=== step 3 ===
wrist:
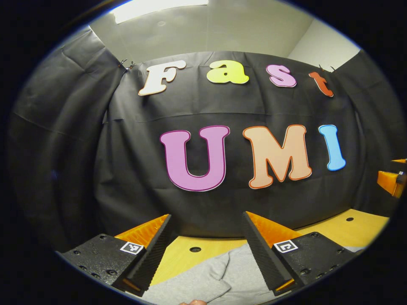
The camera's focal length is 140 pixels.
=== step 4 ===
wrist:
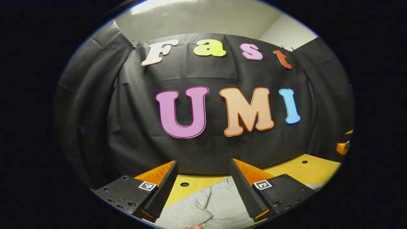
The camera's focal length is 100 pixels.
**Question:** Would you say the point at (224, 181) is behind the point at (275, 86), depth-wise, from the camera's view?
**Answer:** No.

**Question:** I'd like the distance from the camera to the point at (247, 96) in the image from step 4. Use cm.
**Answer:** The camera is separated from the point at (247, 96) in the image from step 4 by 54.6cm.

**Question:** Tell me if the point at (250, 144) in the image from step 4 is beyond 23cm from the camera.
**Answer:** Yes.

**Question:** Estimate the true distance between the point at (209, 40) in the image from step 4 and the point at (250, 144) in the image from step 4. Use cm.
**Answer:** A string stretched from the point at (209, 40) in the image from step 4 to the point at (250, 144) in the image from step 4 would measure 91.3cm.

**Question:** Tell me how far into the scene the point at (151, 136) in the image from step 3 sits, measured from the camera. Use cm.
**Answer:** The point at (151, 136) in the image from step 3 is at a depth of 62.0cm.

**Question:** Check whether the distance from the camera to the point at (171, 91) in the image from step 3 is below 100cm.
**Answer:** Yes.

